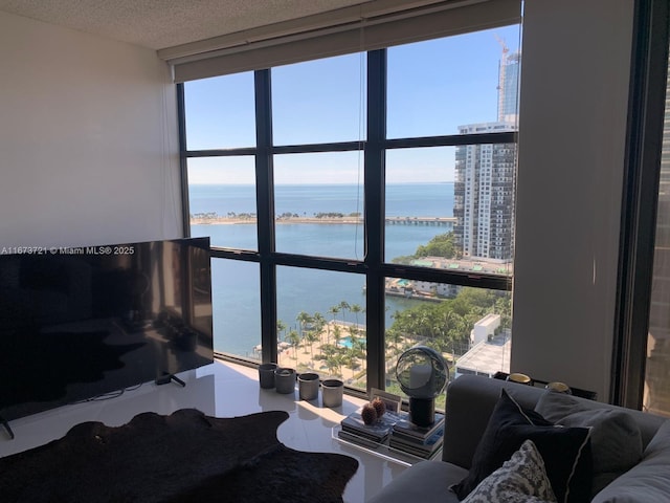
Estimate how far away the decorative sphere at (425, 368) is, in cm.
244.7
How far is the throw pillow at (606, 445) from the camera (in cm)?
140.9
